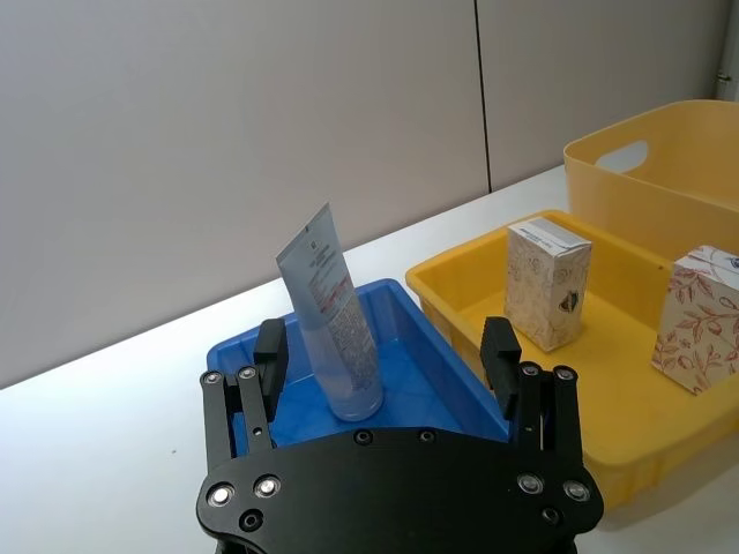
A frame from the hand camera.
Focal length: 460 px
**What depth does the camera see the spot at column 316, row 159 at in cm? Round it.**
52

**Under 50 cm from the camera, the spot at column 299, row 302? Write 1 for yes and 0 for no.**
1

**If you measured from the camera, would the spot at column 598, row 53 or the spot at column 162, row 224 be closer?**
spot at column 162, row 224

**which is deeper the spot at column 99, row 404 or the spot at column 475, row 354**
spot at column 99, row 404

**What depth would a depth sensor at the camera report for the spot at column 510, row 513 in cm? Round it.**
10

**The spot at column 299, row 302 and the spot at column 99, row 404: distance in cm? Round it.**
29

